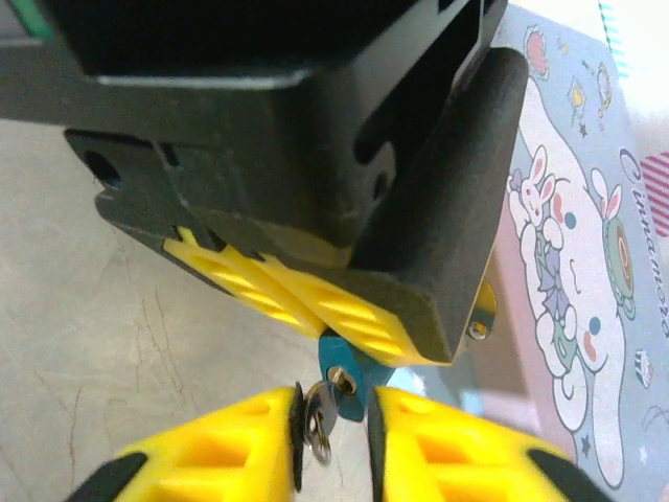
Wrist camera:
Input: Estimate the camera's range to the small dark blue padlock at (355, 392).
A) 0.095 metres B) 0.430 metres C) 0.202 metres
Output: A)
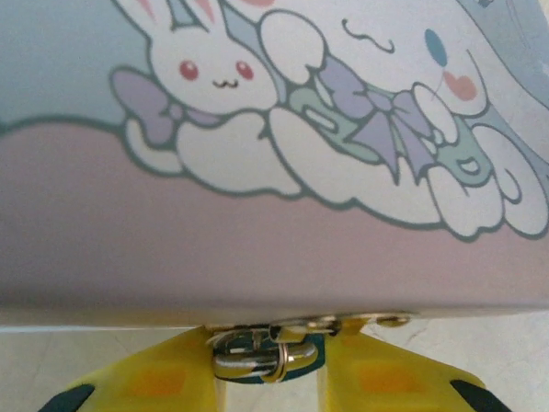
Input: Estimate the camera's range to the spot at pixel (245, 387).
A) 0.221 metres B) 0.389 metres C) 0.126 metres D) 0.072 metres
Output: C)
